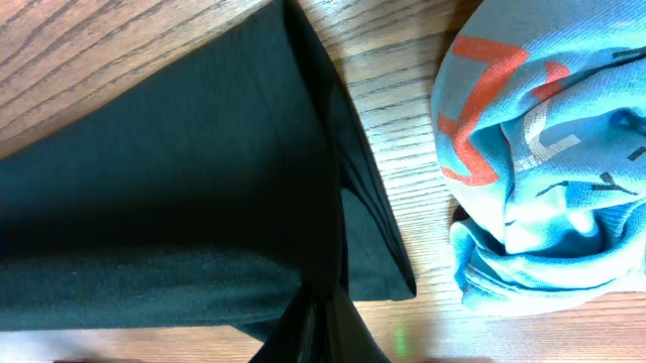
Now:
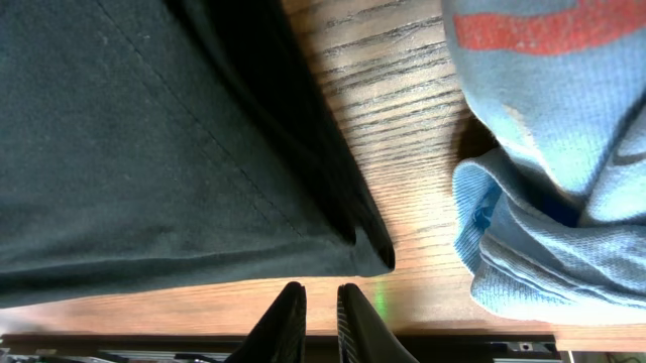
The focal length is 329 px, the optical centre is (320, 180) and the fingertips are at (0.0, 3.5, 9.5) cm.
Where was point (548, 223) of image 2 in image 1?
[493, 255]
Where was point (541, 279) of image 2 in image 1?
[492, 286]
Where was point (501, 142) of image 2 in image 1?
[470, 215]
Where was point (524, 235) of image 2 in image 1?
[484, 263]
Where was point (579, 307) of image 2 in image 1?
[511, 301]
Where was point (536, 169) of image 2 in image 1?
[486, 229]
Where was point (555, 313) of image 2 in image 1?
[502, 307]
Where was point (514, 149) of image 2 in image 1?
[476, 219]
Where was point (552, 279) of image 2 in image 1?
[497, 285]
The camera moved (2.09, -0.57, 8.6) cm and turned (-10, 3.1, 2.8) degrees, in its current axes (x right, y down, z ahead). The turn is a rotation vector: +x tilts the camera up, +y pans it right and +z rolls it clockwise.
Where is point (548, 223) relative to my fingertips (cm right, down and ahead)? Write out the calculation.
Same point in image 1: (493, 255)
Lens distortion: small
With the camera's turn undone = (493, 255) rotated by (10, -3.1, -2.8) degrees = (469, 188)
Disparity in x = 469 - 548 = -79 px
Pixels from centre = 469 - 320 = 149 px
Depth = (focal length · move right - pixels from centre · move ahead) / disparity = (329 · 2.09 - 149 · 8.6) / (-79) = (687.61 - 1281.4) / (-79) = -593.79 / (-79) = 7.5 cm
Right of the camera = (x - centre x) · depth / focal length = (548 - 320) · 7.5 / 329 = 5.2 cm
Down from the camera = (y - centre y) · depth / focal length = (223 - 180) · 7.5 / 329 = 1.0 cm
From the fingertips = (right, down, depth) - fingertips = (5.2, 1.0, 7.5) - (0.0, 3.5, 9.5) = (5.2, -2.5, -2.0) cm
Between the fingers? no
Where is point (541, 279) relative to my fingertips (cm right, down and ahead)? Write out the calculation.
Same point in image 1: (492, 286)
Lens distortion: small
With the camera's turn undone = (492, 286) rotated by (10, -3.1, -2.8) degrees = (467, 216)
Disparity in x = 467 - 541 = -74 px
Pixels from centre = 467 - 320 = 147 px
Depth = (focal length · move right - pixels from centre · move ahead) / disparity = (329 · 2.09 - 147 · 8.6) / (-74) = (687.61 - 1264.2) / (-74) = -576.59 / (-74) = 7.8 cm
Right of the camera = (x - centre x) · depth / focal length = (541 - 320) · 7.8 / 329 = 5.2 cm
Down from the camera = (y - centre y) · depth / focal length = (279 - 180) · 7.8 / 329 = 2.3 cm
From the fingertips = (right, down, depth) - fingertips = (5.2, 2.3, 7.8) - (0.0, 3.5, 9.5) = (5.2, -1.2, -1.7) cm
Between the fingers? no
